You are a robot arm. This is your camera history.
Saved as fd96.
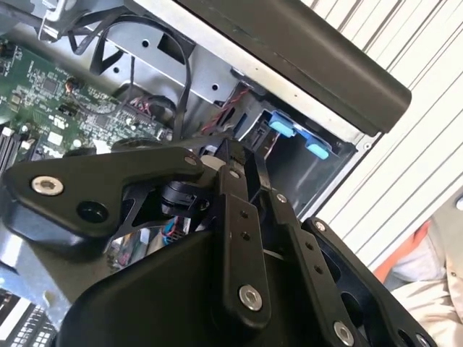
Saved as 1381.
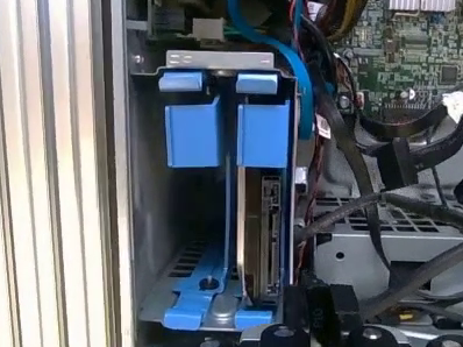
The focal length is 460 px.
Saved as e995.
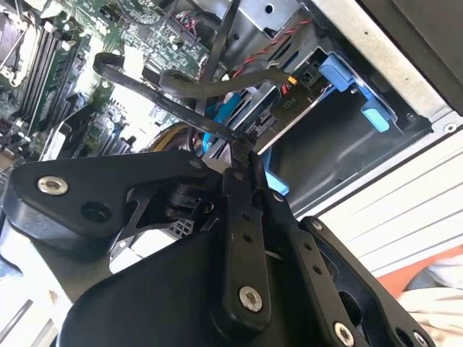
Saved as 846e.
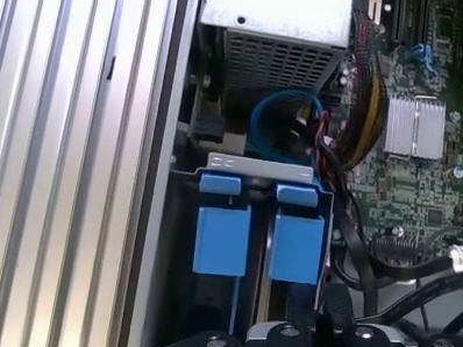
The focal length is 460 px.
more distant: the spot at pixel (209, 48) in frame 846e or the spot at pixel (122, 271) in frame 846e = the spot at pixel (122, 271) in frame 846e
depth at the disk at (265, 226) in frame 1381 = 204 mm
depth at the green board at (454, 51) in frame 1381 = 298 mm
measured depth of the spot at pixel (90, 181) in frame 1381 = 373 mm
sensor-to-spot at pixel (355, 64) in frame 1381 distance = 308 mm
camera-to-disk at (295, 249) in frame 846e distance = 186 mm
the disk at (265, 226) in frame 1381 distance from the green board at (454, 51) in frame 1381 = 197 mm
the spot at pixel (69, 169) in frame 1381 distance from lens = 373 mm
